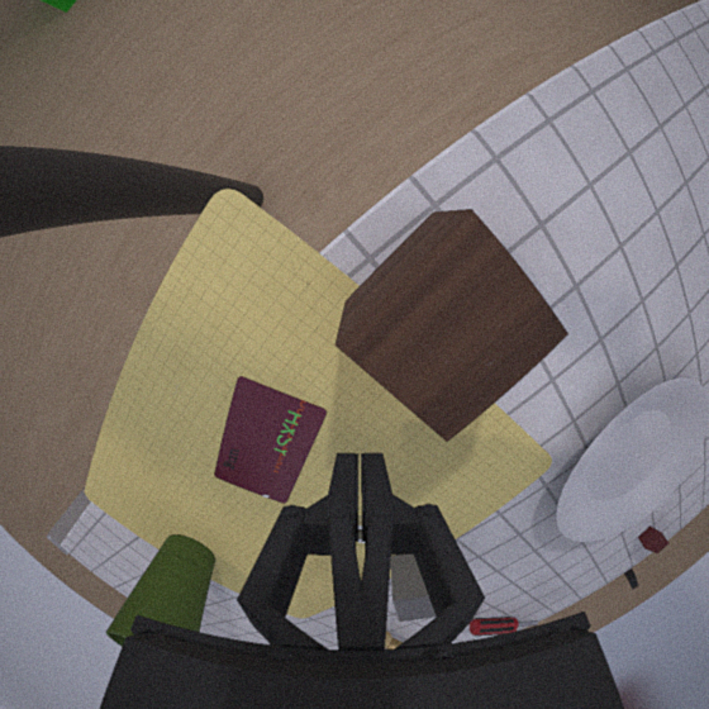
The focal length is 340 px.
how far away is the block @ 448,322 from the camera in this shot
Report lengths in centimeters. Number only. 10.6
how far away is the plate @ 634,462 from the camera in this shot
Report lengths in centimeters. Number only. 20.3
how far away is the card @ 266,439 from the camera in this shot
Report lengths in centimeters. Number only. 19.8
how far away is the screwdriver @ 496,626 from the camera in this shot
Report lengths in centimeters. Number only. 28.5
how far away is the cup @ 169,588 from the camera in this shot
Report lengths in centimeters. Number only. 19.1
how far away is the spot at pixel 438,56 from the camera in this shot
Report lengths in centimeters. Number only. 71.9
